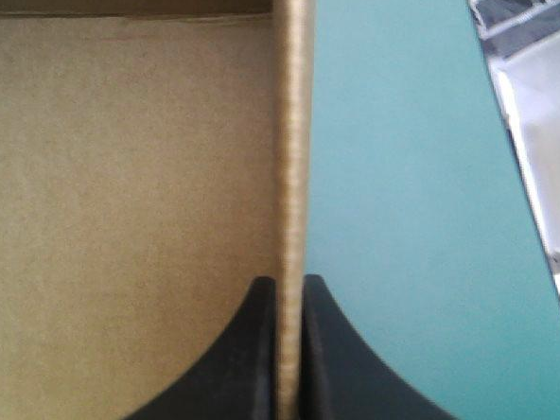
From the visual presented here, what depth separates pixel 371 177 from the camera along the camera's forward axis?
272 mm

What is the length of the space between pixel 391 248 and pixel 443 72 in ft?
0.374

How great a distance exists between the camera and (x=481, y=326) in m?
0.262

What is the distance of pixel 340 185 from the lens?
270mm

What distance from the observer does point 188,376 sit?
76 millimetres

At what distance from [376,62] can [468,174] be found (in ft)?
0.284

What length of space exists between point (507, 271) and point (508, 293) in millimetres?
12

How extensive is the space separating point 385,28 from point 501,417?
22.9cm

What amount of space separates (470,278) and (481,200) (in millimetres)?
46

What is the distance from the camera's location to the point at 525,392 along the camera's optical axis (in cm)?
25.8

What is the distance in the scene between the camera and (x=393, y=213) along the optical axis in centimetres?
27.0

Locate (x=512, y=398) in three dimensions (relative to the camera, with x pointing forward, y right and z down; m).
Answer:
(0.257, 0.124, 0.101)

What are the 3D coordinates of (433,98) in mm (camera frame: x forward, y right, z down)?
(281, 93, -68)

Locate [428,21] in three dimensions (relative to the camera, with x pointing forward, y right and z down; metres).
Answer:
(0.289, 0.093, -0.118)

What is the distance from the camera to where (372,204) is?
0.270 metres

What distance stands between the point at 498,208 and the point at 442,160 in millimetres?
43

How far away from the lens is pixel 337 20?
0.283 metres

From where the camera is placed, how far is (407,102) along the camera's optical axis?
27.8cm
